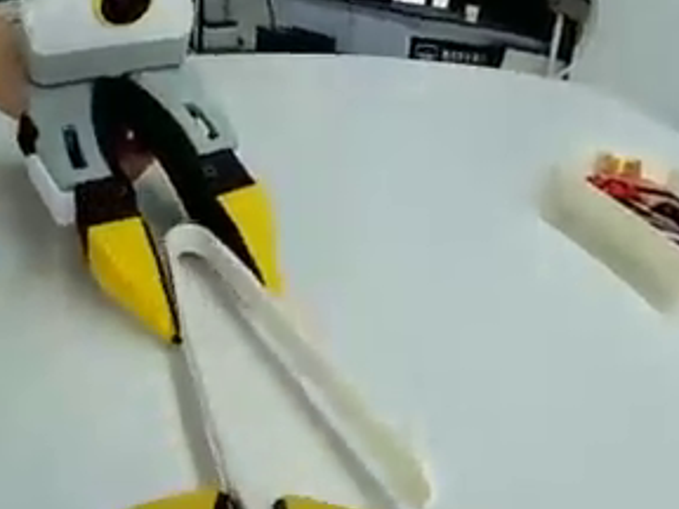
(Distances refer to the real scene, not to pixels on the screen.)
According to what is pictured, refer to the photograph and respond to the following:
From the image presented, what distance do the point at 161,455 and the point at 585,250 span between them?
25.5 cm

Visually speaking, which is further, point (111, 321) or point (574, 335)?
point (574, 335)

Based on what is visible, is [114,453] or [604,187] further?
[604,187]

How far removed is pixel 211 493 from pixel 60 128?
0.15 m

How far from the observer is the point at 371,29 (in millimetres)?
2140

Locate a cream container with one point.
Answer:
(670, 236)

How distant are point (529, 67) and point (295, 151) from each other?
232.8 centimetres

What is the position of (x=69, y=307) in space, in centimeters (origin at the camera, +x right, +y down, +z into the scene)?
(-10.1, 2.0, 16.6)

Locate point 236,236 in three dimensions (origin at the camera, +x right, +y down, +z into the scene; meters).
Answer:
(-0.038, -0.007, 0.185)

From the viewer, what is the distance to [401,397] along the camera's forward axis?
157 mm

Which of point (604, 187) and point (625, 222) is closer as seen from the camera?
point (625, 222)

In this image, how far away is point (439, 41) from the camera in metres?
2.00

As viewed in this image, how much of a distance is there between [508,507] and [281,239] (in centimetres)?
15.3

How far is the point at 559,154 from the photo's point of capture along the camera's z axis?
1.448 feet

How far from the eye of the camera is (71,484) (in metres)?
0.11

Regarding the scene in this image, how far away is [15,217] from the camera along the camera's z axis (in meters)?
0.21

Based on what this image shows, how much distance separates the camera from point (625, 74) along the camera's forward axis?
214.1 cm

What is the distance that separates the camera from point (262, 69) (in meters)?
0.57
